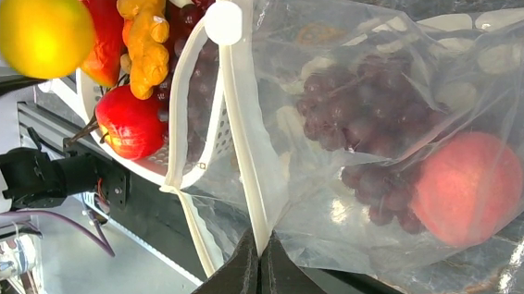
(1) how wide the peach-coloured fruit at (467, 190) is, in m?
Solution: My estimate is 0.085 m.
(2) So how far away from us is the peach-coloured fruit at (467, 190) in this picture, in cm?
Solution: Depth: 27.1 cm.
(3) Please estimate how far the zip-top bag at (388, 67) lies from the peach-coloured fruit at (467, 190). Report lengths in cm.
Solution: I'd say 11.6 cm.
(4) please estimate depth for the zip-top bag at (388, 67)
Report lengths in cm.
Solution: It's 29.4 cm away.
